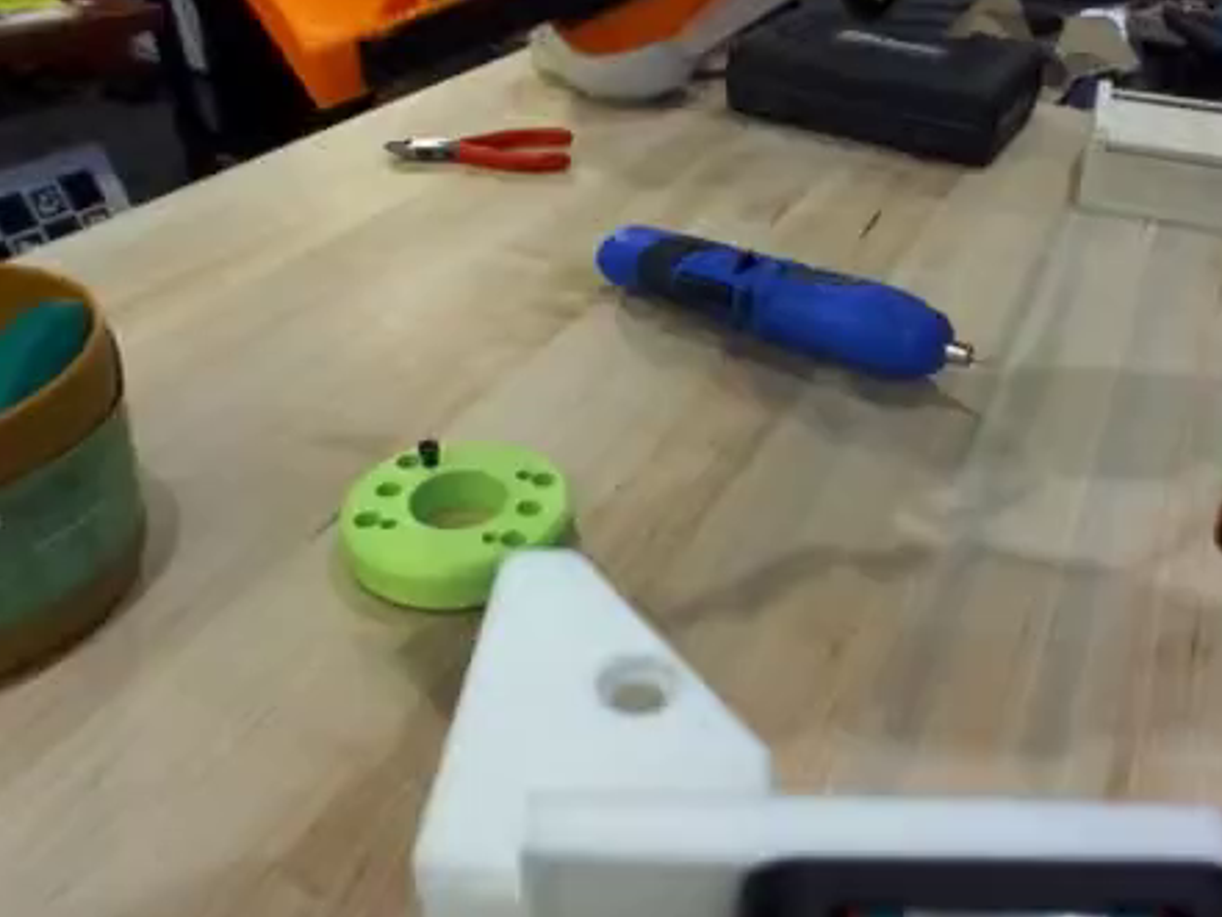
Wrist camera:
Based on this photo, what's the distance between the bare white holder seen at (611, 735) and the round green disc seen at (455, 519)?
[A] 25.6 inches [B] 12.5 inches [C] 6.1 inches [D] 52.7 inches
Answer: B
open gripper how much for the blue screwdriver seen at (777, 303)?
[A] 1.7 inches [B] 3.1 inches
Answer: A
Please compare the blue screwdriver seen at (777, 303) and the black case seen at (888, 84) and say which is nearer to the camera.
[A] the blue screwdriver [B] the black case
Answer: A
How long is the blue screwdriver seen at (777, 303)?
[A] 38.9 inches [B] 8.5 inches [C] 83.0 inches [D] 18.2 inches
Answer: B
